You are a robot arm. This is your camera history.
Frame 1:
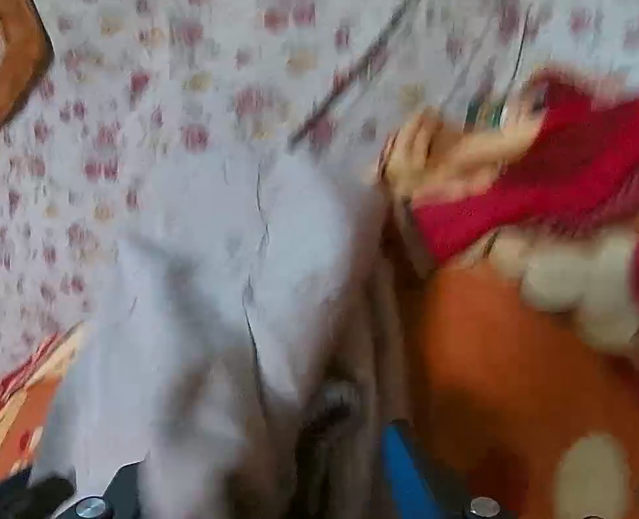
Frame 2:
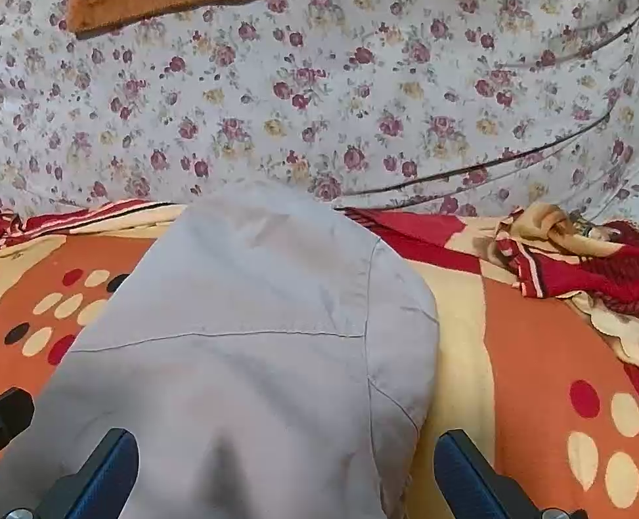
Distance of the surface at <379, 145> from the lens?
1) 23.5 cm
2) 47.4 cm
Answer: 2)
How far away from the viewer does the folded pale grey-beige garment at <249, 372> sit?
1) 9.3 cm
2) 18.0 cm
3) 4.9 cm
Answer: 2)
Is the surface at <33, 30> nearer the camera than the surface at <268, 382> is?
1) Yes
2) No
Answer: 2)
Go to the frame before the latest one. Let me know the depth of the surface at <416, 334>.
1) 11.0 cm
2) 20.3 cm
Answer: 2)
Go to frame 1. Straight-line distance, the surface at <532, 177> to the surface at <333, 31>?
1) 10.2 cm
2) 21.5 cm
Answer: 2)
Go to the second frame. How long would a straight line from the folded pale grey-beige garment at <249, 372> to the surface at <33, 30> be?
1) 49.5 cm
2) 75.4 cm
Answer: 2)
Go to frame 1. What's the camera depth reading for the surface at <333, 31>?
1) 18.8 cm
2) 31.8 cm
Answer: 2)
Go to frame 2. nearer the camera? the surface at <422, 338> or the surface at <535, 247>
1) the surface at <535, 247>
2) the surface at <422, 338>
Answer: 2)
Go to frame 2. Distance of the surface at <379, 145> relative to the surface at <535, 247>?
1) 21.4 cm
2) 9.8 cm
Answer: 1)
